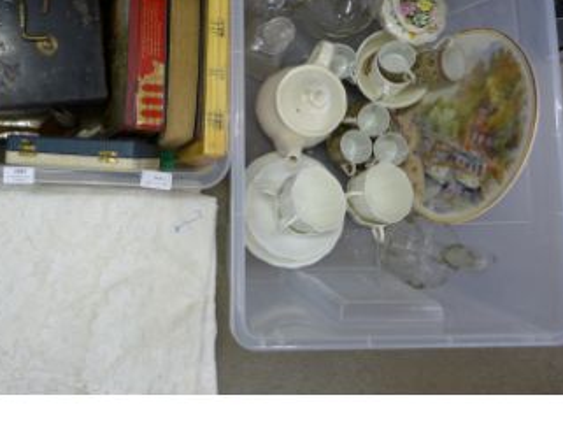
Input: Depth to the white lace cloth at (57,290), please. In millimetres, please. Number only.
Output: 1108
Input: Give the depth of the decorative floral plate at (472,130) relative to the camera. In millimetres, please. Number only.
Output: 1077
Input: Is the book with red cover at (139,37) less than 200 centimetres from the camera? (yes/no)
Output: Yes.
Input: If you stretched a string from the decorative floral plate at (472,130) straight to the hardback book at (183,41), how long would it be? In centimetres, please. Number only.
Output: 41.2
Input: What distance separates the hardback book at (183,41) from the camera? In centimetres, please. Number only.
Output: 101.6
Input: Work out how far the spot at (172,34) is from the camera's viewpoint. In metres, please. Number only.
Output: 1.014
